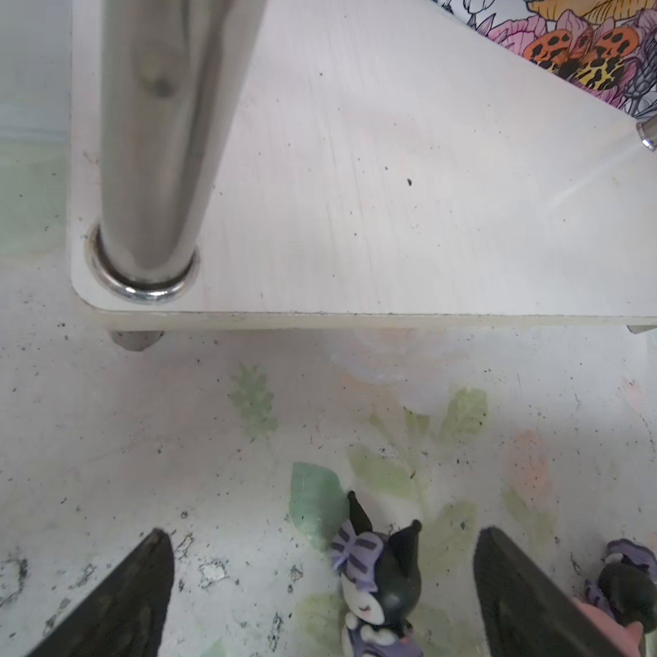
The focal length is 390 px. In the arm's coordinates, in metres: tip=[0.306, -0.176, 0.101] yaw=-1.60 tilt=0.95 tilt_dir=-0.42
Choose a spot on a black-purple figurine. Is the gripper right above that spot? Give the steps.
Black-purple figurine: pixel (374, 558)
Going straight down, the gripper lands at: (227, 534)
Gap right in the image: about 0.054 m
Gap up in the image: about -0.009 m
Image right, in the arm's axes = (cos(yaw), sin(yaw)) = (cos(-1.60), sin(-1.60)) = (-0.029, -1.000)
Image up, in the arm's axes = (-sin(yaw), cos(yaw)) = (1.000, -0.029)
Move = gap right * image right + gap up * image up = 0.054 * (-0.029, -1.000) + (-0.009) * (1.000, -0.029) = (-0.011, -0.054) m
New position = tip + move = (0.306, -0.176) + (-0.011, -0.054) = (0.295, -0.230) m
Length of the move = sqrt((-0.011)^2 + (-0.054)^2) = 0.055 m
Lined up (within 0.02 m)? 0.055 >= 0.02, so no
